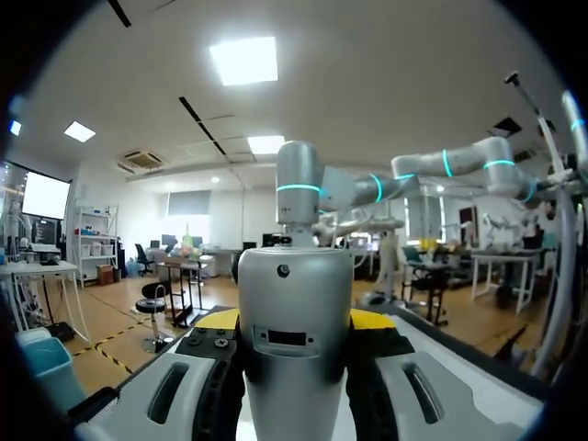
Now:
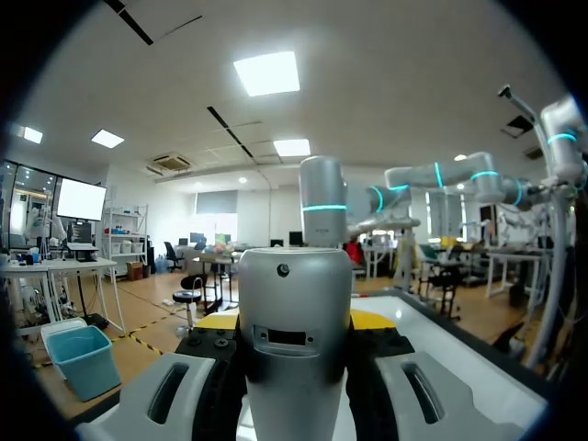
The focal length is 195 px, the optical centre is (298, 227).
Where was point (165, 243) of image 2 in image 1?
[136, 246]
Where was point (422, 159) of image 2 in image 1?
hidden
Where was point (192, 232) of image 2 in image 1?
[164, 234]
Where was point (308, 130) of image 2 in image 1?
[283, 125]
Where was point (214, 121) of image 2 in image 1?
[186, 114]
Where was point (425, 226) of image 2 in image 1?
[405, 228]
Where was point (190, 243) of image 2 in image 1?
[162, 246]
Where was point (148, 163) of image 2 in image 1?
[119, 159]
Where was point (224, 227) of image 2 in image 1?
[196, 229]
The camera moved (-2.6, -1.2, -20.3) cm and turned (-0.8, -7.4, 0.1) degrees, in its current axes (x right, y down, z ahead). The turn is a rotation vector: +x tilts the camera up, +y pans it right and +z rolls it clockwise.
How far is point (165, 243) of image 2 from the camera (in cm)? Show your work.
Same point in image 1: (136, 246)
Lens distortion: too large to triangulate
Depth ≈ 437.1 cm
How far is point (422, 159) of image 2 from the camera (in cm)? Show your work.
Same point in image 1: hidden, so can't triangulate
Depth ≈ 330.5 cm
